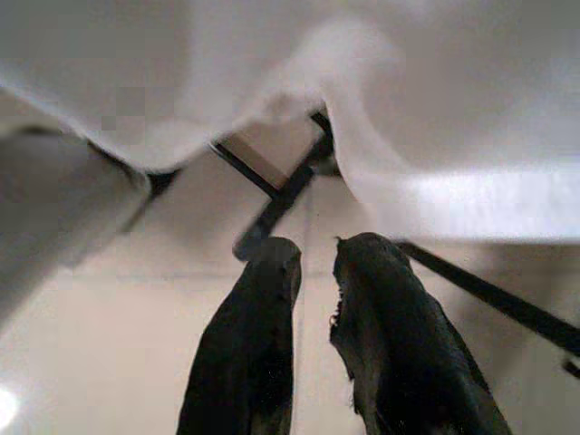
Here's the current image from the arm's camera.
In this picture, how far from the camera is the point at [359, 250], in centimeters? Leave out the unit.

8.3

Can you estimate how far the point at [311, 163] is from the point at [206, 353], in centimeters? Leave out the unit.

59.1

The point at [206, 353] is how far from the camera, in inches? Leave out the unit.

2.5

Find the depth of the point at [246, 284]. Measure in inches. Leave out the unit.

2.9

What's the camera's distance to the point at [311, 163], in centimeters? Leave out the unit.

64.2

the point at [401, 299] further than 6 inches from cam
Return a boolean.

False

